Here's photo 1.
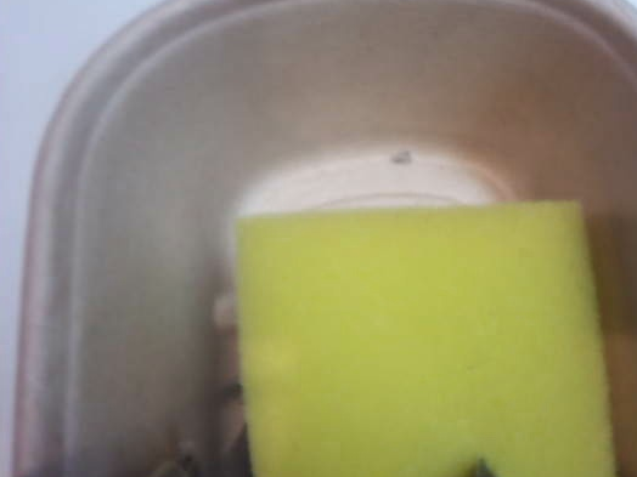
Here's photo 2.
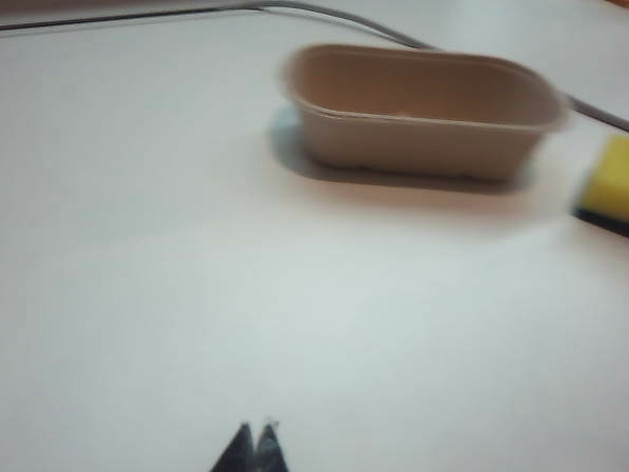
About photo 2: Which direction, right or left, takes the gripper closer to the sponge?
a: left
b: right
b

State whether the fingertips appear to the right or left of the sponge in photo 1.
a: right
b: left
b

